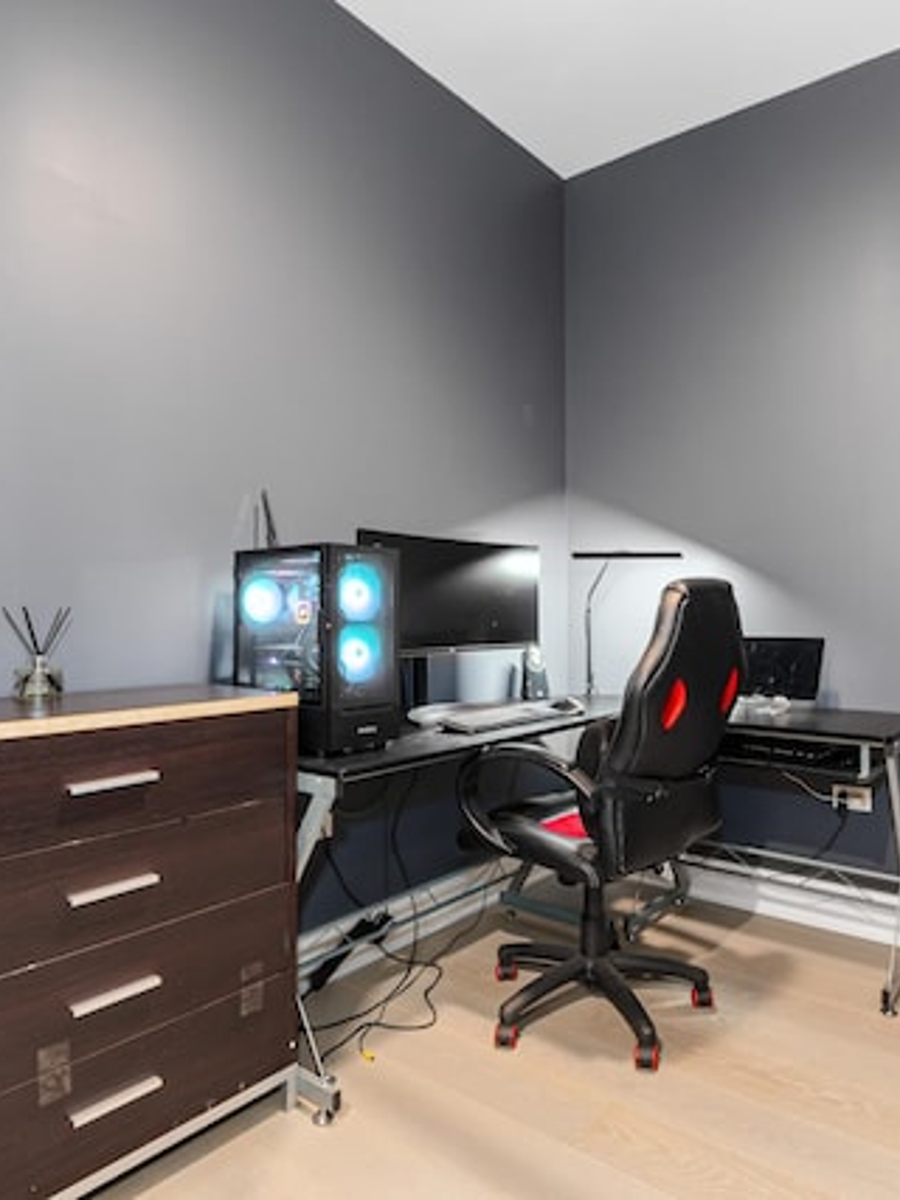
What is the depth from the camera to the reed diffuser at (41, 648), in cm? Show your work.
Edge pixels: (27, 605), (27, 702)
Physical size across the view ≈ 21.3 cm
Apparent size = 702 − 605 = 97 px
Focal length ≈ 800 px
Distance from the camera = focal length × physical size ÷ apparent size = 800 × 21.3 ÷ 97 = 175.7 cm
